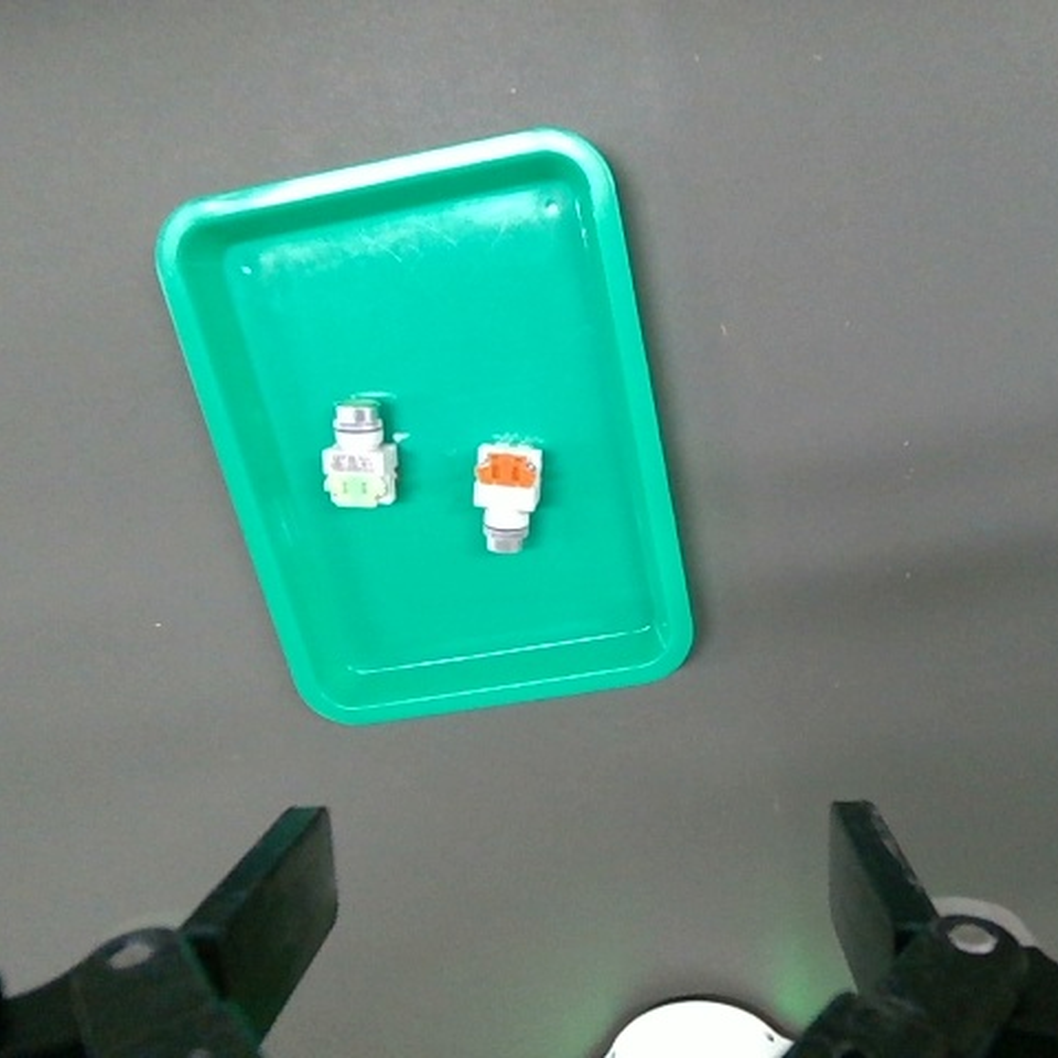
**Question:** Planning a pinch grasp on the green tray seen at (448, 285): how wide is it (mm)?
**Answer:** That'd be about 261 mm.

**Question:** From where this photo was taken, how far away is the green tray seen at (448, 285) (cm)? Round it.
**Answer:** Looks like 50 cm.

